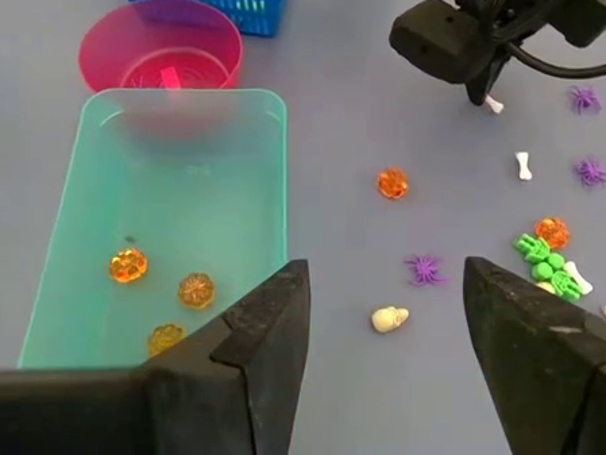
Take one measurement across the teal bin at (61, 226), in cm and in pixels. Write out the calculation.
Physical span ~ 14.1 cm
Opposite edges: (53, 228), (286, 228)
Span in pixels = 286 - 53 = 233 px
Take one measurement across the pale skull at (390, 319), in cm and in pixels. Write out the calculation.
Physical span ~ 2.2 cm
Opposite edges: (371, 319), (405, 319)
Span in pixels = 405 - 371 = 34 px
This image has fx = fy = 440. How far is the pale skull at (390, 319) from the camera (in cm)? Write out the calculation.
Depth = focal length * physical span / span in pixels = 440 * 2.2 / 34 = 28.5 cm
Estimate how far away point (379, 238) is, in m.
0.323
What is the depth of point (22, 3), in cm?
40.4
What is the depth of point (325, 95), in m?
0.383
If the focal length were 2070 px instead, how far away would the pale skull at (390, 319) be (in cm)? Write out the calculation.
Depth = focal length * physical span / span in pixels = 2070 * 2.2 / 34 = 133.9 cm
